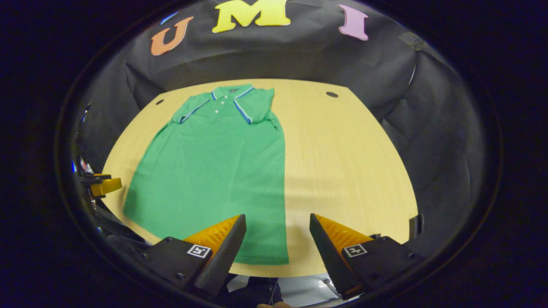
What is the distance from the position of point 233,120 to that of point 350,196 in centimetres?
34.3

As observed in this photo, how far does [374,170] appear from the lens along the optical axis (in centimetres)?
24.8

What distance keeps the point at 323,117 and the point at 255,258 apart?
0.41 m

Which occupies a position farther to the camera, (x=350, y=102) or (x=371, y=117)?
(x=350, y=102)

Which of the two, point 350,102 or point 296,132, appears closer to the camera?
point 296,132

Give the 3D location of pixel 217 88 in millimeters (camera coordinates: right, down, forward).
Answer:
(-244, -322, 495)

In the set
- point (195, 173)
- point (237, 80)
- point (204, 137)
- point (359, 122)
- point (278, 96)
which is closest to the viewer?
point (195, 173)

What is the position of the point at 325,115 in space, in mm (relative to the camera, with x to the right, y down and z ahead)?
(155, -133, 377)

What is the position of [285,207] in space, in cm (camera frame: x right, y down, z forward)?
(1.8, 9.7, 20.5)

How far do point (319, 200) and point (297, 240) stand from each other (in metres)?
0.09

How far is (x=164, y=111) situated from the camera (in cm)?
41.7

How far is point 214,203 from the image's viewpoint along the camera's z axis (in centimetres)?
20.3

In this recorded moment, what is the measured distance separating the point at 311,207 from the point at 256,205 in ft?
0.30

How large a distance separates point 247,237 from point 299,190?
0.12 m

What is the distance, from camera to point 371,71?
0.43 meters

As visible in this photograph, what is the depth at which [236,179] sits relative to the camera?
9.31 inches

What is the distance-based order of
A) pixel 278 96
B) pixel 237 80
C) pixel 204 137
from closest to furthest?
pixel 204 137 → pixel 278 96 → pixel 237 80

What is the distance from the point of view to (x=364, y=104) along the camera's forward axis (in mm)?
624

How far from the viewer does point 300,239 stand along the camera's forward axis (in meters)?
0.17

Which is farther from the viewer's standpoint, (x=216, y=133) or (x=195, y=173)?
(x=216, y=133)

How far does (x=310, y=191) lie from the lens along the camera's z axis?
0.22 meters

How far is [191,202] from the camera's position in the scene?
7.85 inches

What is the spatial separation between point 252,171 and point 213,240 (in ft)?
0.56
